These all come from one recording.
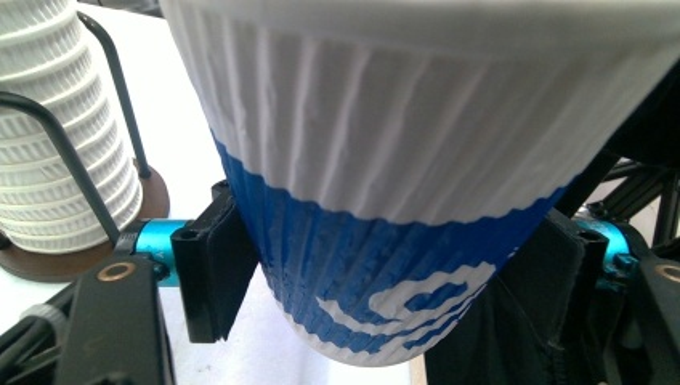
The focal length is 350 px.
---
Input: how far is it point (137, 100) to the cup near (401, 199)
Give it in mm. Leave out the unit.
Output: 377
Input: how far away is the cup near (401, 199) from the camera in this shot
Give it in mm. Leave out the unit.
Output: 49
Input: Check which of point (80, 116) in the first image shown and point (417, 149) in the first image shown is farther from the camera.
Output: point (80, 116) in the first image shown
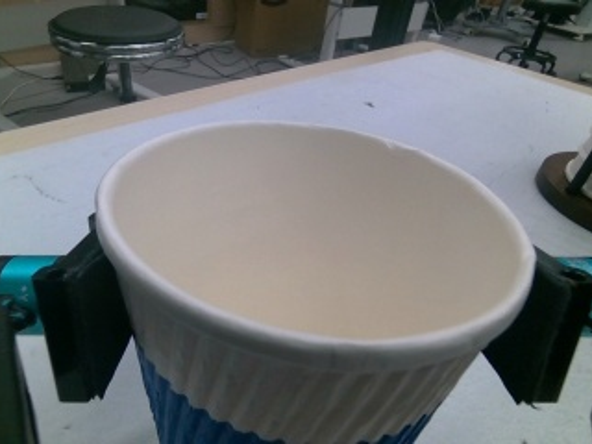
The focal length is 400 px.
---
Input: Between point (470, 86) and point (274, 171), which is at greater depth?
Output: point (470, 86)
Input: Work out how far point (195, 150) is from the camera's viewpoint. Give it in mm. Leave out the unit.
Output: 92
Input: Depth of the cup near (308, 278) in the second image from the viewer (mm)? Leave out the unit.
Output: 106
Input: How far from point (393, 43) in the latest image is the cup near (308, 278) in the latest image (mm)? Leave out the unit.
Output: 1385
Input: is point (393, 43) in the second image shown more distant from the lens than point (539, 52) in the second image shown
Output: No.
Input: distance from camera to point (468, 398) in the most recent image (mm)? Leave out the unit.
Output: 156
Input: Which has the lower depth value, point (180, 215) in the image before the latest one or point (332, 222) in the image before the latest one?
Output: point (332, 222) in the image before the latest one
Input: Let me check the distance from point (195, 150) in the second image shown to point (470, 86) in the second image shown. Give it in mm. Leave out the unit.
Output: 442
